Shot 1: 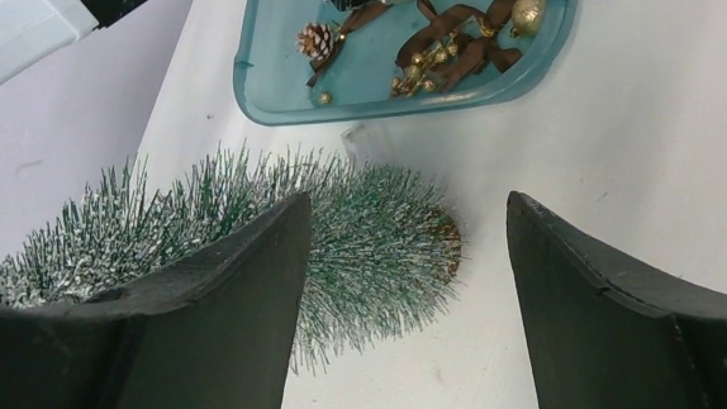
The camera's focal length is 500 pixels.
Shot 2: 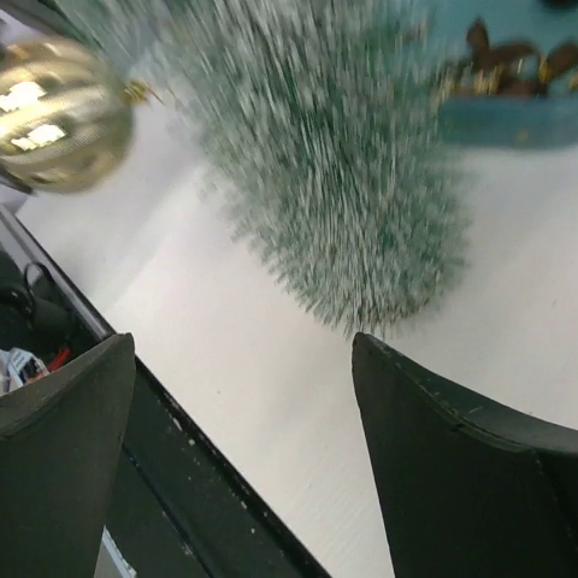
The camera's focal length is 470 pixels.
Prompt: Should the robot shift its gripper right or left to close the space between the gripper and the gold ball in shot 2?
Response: left

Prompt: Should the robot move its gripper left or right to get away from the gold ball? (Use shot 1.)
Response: left

